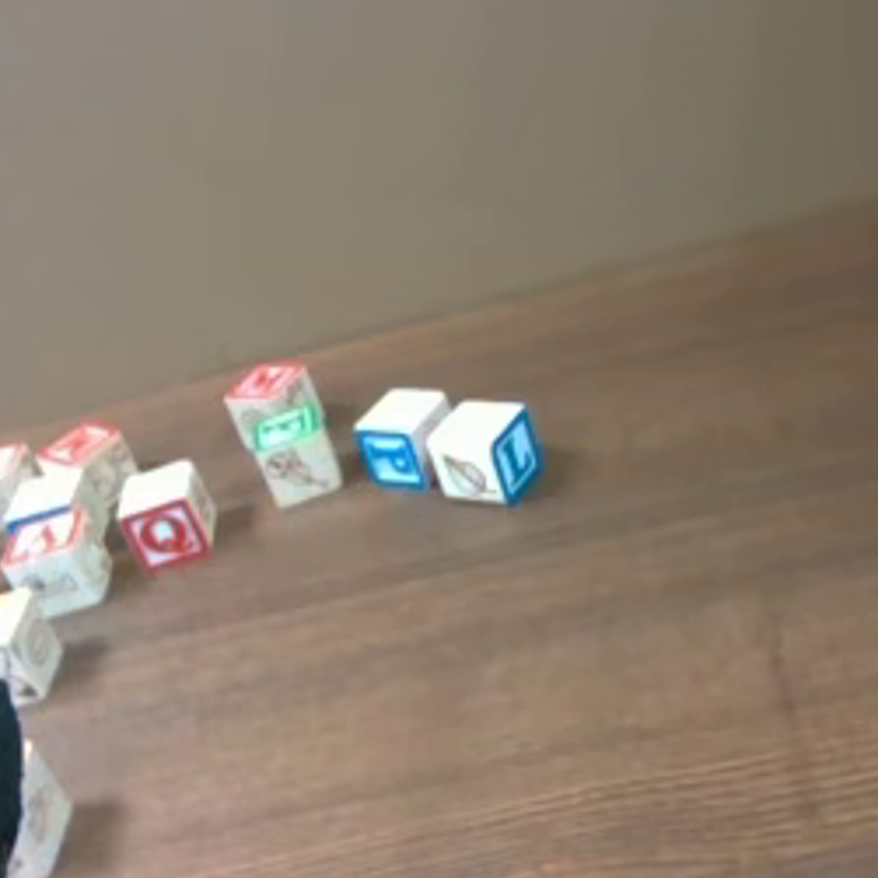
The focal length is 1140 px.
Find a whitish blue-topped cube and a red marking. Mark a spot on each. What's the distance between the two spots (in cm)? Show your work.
Whitish blue-topped cube: pixel (411, 411), depth ≈ 48.3 cm
Red marking: pixel (82, 442), depth ≈ 53.0 cm
Offset in the image plane ≈ 16.2 cm
Depth offset = 53.0 - 48.3 = 4.7 cm
Total distance = √(offset in the image plane² + depth offset²) = √(16.2² + 4.7²) = 16.9 cm
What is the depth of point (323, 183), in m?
0.598
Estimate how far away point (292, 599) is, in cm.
43.2
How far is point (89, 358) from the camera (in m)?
0.632
